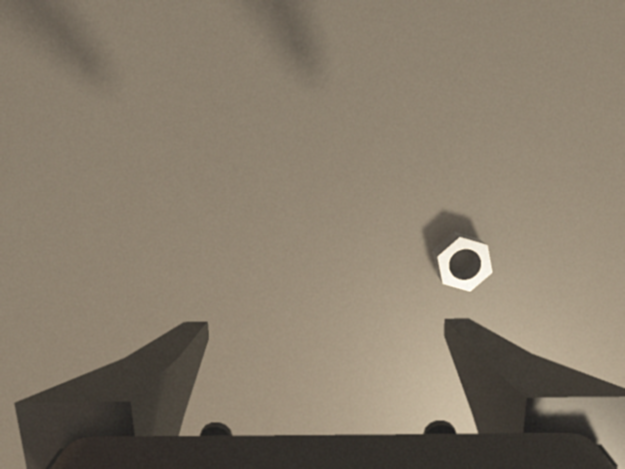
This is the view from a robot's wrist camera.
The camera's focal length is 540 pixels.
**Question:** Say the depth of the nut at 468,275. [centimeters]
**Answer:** 21.2 cm

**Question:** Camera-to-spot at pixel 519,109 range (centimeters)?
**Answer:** 20.3 cm

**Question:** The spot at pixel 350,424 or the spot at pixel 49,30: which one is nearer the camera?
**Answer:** the spot at pixel 49,30

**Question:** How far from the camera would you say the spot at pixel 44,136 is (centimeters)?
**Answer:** 20.6 cm

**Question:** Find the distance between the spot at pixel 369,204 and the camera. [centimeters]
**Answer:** 21.1 cm

